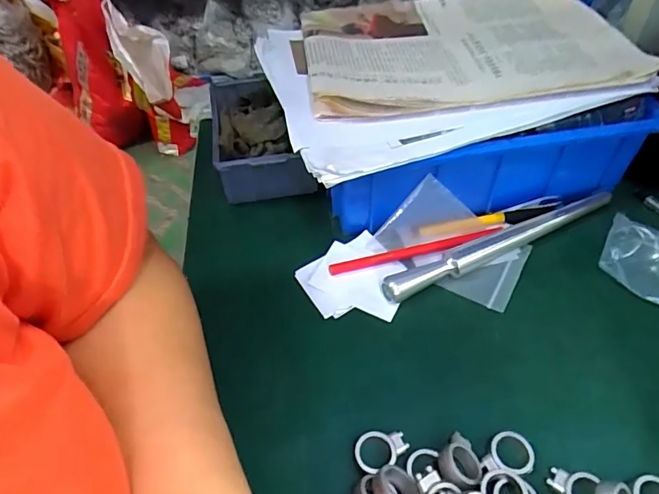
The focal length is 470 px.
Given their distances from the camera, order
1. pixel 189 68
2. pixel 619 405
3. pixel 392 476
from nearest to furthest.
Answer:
pixel 392 476
pixel 619 405
pixel 189 68

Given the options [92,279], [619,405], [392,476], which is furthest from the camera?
[619,405]

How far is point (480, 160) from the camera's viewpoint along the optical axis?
1.243ft

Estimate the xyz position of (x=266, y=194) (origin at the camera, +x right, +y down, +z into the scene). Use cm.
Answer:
(-6.1, -5.1, 45.8)

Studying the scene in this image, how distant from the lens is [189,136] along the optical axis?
1.980 metres

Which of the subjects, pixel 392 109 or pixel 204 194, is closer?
pixel 392 109

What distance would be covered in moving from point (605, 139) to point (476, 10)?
0.657 feet

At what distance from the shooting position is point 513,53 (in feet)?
1.368

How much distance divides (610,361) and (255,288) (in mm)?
274

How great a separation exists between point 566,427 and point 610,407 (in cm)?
3.6

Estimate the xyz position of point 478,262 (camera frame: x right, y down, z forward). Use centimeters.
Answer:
(12.3, 1.3, 38.9)

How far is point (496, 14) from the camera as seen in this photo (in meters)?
0.481

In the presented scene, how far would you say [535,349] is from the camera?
1.132ft

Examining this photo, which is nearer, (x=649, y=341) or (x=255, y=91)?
(x=649, y=341)

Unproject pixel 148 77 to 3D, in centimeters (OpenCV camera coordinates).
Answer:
(-73.9, -69.2, 191.3)

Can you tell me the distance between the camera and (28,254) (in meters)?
0.180

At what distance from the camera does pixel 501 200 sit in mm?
420

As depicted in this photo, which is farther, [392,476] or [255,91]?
[255,91]

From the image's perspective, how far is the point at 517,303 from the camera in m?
0.374

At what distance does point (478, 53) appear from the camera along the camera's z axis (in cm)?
42.0

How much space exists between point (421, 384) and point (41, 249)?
9.69 inches

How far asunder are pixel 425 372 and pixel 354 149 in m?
0.178

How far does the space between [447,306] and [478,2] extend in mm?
331
